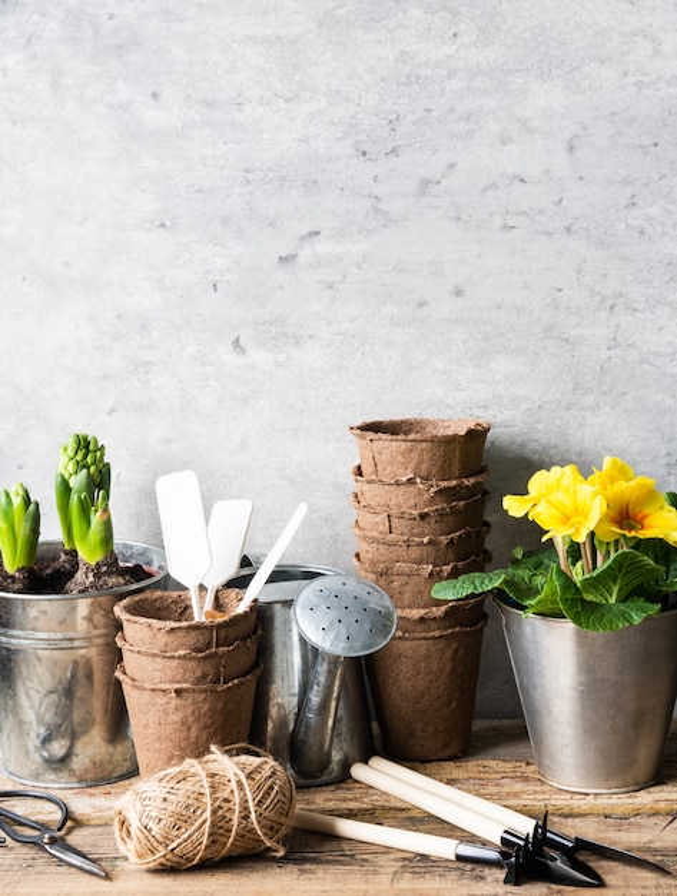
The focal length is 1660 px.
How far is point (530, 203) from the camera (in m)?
1.05
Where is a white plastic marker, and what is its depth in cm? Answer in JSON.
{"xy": [183, 531], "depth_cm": 97.3}
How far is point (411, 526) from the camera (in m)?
1.00
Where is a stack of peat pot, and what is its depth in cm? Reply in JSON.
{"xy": [408, 561], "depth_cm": 100.3}
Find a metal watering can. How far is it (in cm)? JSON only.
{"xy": [296, 683], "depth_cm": 98.0}
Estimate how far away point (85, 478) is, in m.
0.98
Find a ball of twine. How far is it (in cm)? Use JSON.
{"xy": [206, 810], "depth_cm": 85.8}
